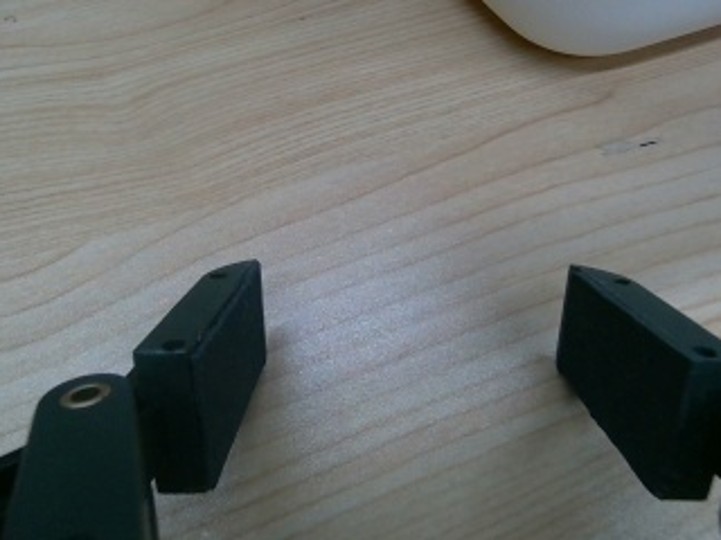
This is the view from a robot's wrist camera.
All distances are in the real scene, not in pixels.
Judging from the image, how far is pixel column 494, row 192 from pixel column 116, row 298? A rough figure will do. Reply in plain English. The distance is about 10 cm.
Judging from the image, how far is pixel column 472, row 426 from pixel column 210, row 514? A rough figure will do. Reply in plain English. The distance is about 5 cm.
Judging from the image, how far is pixel column 512, row 307 from pixel column 663, row 84? A rough figure will do. Reply in plain English. The distance is about 10 cm.
Let me know the depth of pixel column 512, row 307. A rough figure will do. Reply in plain English. Looks like 11 cm.
Along the viewing direction, how far away is pixel column 116, row 298? A rough figure will do. Reply in plain English. It's about 11 cm away.
Depth estimate for pixel column 210, row 514, please. A rough figure will do. Reply in plain English. Somewhere near 9 cm.
Let me know the depth of pixel column 494, row 192. A rough figure will do. Reply in plain English. It's about 13 cm away.
